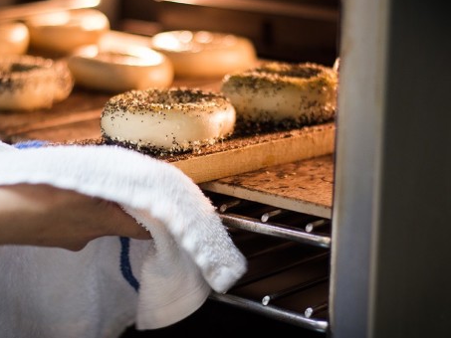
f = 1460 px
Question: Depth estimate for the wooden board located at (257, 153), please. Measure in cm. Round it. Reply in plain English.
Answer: The distance between the camera and the wooden board located at (257, 153) comes out to 113 cm.

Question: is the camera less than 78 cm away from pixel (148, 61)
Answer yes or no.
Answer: no

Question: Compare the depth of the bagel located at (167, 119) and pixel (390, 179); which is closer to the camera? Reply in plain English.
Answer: Looking at the bagel located at (167, 119) and pixel (390, 179), the camera sits closer to pixel (390, 179).

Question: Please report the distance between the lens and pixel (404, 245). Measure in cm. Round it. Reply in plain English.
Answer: Seen from the camera, pixel (404, 245) lies at a depth of 90 cm.

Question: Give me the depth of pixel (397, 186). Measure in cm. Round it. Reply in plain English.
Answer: Pixel (397, 186) sits 88 cm from the camera.

